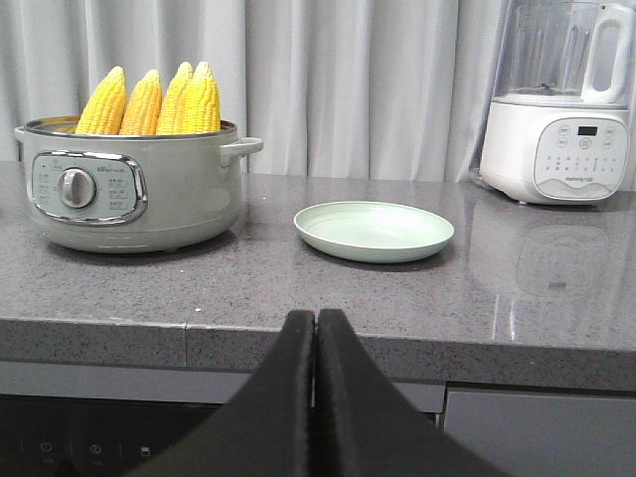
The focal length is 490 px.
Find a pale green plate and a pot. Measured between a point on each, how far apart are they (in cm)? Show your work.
Pale green plate: pixel (374, 233), depth ≈ 64.8 cm
Pot: pixel (111, 194), depth ≈ 49.6 cm
Offset across the image ≈ 28.4 cm
Depth offset = 64.8 - 49.6 = 15.2 cm
Total distance = √(offset across the image² + depth offset²) = √(28.4² + 15.2²) = 32.2 cm
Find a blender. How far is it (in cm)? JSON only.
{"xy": [557, 136], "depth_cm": 77.8}
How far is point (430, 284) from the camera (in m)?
0.512
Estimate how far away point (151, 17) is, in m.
0.945
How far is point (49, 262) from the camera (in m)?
0.528
